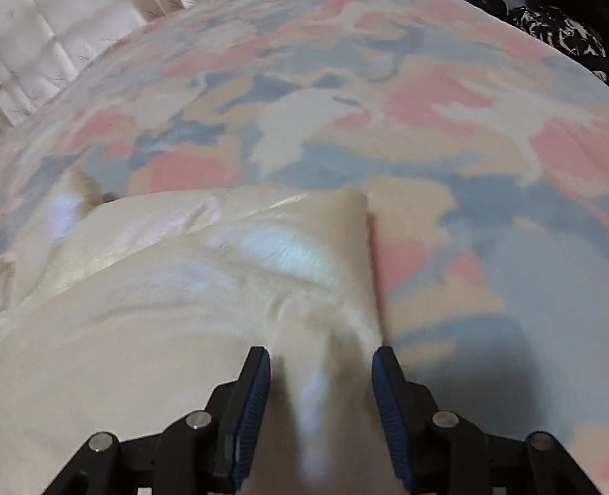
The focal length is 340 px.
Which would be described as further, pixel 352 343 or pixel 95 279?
pixel 95 279

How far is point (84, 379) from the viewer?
146 mm

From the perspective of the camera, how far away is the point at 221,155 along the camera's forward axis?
288 mm

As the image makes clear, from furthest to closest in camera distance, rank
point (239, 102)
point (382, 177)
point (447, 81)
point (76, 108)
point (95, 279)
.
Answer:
point (76, 108) → point (239, 102) → point (447, 81) → point (382, 177) → point (95, 279)

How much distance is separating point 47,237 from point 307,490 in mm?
281

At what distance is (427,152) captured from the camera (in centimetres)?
22.0

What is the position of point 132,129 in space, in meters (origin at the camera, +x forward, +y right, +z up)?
(0.381, -0.225, 0.157)

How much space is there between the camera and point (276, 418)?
114mm

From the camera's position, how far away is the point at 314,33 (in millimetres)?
382

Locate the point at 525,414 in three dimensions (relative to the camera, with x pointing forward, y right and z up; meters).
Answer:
(0.117, 0.102, -0.076)

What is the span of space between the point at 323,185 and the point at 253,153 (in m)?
0.080

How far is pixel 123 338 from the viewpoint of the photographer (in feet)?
0.504

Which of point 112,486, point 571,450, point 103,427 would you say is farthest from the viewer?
point 103,427

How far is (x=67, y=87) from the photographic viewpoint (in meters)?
0.762

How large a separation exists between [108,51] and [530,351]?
1.216 metres

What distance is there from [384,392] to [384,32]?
39.8 centimetres

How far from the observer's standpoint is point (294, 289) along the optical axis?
0.479 feet

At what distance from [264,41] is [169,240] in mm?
369

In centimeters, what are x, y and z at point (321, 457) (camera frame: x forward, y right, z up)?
(10.4, 0.5, -7.5)

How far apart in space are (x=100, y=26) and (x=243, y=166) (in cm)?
108.1

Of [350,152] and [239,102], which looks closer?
[350,152]

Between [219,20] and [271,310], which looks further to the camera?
[219,20]

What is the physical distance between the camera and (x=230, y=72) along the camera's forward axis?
1.242ft
